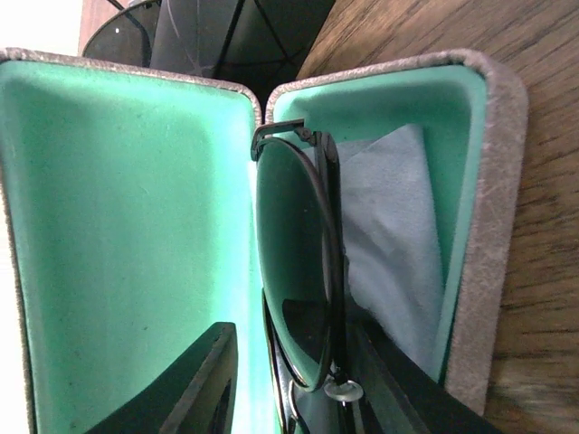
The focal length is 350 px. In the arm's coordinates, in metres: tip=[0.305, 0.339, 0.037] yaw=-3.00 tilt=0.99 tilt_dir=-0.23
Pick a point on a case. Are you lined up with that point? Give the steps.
Case: pixel (129, 253)
Where the gripper would land if lowered straight down: (293, 344)
Error right in the picture ≈ -0.021 m
Error up in the picture ≈ 0.026 m
Picture right, in the arm's axes = (cos(yaw), sin(yaw)) = (cos(-3.00), sin(-3.00)) = (-0.990, -0.141)
Picture up, in the arm's axes = (-sin(yaw), cos(yaw)) = (0.141, -0.990)
Move = error right · picture right + error up · picture up = -0.021 · (-0.990, -0.141) + 0.026 · (0.141, -0.990) = (0.024, -0.023) m
Goal = tip + move = (0.305, 0.339) + (0.024, -0.023) = (0.329, 0.316) m
Length of the move = √(0.024² + (-0.023)²) = 0.033 m
Lined up (within 0.02 m)? 0.033 ≥ 0.02, so no
